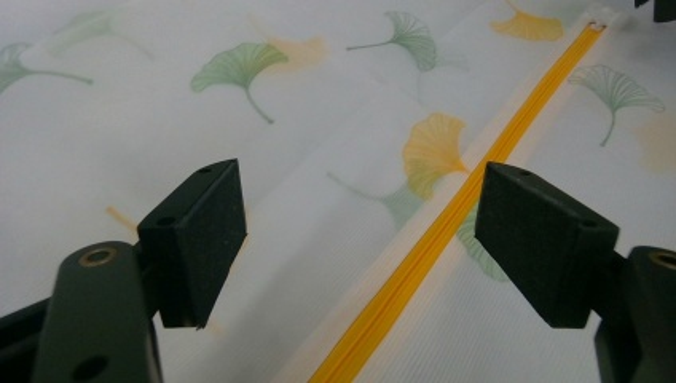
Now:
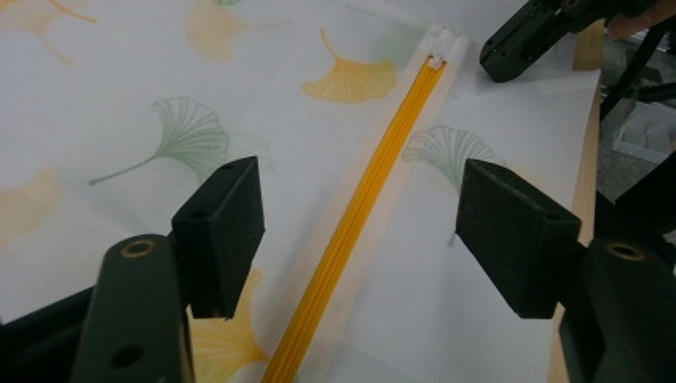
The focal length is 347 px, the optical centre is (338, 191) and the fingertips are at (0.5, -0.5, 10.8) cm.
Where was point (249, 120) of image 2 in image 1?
[451, 37]
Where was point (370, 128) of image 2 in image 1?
[543, 59]
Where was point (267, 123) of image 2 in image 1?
[463, 42]
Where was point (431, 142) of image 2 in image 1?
[592, 75]
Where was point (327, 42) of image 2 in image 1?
[508, 0]
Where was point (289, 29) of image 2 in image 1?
out of view
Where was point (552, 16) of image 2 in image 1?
out of view
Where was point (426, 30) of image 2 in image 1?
[588, 5]
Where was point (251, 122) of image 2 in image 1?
[452, 38]
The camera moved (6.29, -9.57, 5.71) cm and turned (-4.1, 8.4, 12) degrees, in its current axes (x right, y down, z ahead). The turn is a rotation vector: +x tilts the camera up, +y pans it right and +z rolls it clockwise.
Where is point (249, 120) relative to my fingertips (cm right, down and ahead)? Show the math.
Match in image 1: (451, 37)
Lens distortion: small
Without the rotation = (451, 37) rotated by (4.1, -8.4, -12) degrees = (364, -4)
Parallax in y = -4 - 120 = -124 px
Pixels from centre = -4 - 191 = -195 px
Depth = (focal length × move down - pixels from centre × move ahead) / parallax = (347 × (-9.57) - (-195) × 5.71) / (-124) = (-3320.79 - (-1113.45)) / (-124) = -2207.34 / (-124) = 17.8 cm
Right of the camera = (x - centre x) × depth / focal length = (249 - 338) × 17.8 / 347 = -4.6 cm
Down from the camera = (y - centre y) × depth / focal length = (120 - 191) × 17.8 / 347 = -3.6 cm
From the fingertips = (right, down, depth) - fingertips = (-4.6, -3.6, 17.8) - (0.5, -0.5, 10.8) = (-5.1, -3.1, 7.0) cm
Between the fingers? no
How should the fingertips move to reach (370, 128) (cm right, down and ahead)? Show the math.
Match in image 1: (543, 59)
Lens distortion: small
Without the rotation = (543, 59) rotated by (4.1, -8.4, -12) degrees = (453, 6)
Parallax in y = 6 - 128 = -122 px
Pixels from centre = 6 - 191 = -185 px
Depth = (focal length × move down - pixels from centre × move ahead) / parallax = (347 × (-9.57) - (-185) × 5.71) / (-122) = (-3320.79 - (-1056.35)) / (-122) = -2264.44 / (-122) = 18.6 cm
Right of the camera = (x - centre x) × depth / focal length = (370 - 338) × 18.6 / 347 = 1.7 cm
Down from the camera = (y - centre y) × depth / focal length = (128 - 191) × 18.6 / 347 = -3.4 cm
From the fingertips = (right, down, depth) - fingertips = (1.7, -3.4, 18.6) - (0.5, -0.5, 10.8) = (1.2, -2.9, 7.8) cm
Between the fingers? no
